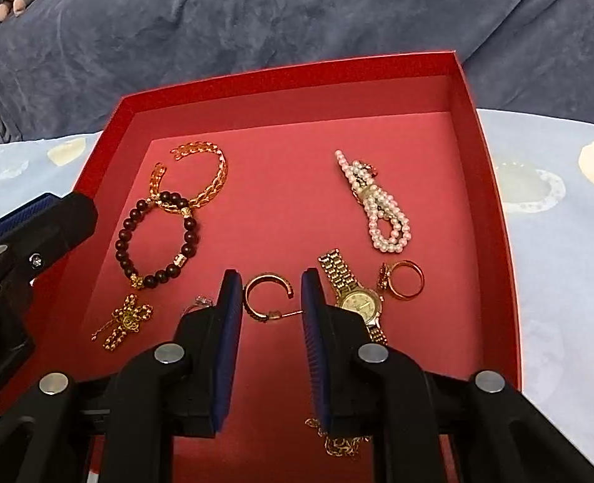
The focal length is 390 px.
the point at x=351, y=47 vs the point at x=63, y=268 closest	the point at x=63, y=268
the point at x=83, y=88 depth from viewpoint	76.9cm
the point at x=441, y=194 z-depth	20.9cm
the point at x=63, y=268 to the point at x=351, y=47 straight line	56.2cm
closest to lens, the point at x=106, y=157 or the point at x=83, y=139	the point at x=106, y=157
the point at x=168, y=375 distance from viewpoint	7.5cm
